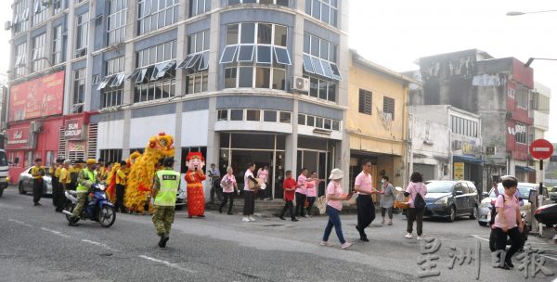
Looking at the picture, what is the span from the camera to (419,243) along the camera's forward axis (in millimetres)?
11859

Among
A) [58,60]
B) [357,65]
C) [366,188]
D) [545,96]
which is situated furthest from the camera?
[545,96]

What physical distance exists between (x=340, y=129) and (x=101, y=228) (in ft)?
50.7

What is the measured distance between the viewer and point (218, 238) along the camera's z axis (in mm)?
10836

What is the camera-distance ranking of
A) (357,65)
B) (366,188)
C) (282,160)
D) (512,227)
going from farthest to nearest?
(357,65) → (282,160) → (366,188) → (512,227)

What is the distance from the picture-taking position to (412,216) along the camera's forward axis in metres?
12.7

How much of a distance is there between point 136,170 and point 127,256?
8113mm

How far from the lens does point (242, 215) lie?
17922mm

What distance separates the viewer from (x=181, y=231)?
11.9 m

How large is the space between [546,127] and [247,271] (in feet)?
163

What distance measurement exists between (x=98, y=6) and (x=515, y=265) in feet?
99.9

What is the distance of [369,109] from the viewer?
91.2ft

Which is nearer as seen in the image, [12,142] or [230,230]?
[230,230]

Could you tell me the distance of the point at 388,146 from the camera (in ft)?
95.8

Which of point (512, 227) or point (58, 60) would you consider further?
point (58, 60)

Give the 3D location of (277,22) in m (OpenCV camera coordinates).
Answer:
(-0.06, -5.29, 22.09)

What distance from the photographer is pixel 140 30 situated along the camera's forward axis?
28.5 meters

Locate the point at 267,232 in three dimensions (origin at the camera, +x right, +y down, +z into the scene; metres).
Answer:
(-0.28, 2.40, 12.96)

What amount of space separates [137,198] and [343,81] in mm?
13183

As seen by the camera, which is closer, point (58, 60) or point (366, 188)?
point (366, 188)

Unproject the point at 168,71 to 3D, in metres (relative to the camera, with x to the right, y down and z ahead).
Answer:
(-5.62, -3.54, 25.28)

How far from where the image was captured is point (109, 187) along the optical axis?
666 inches

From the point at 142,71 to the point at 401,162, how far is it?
16134mm
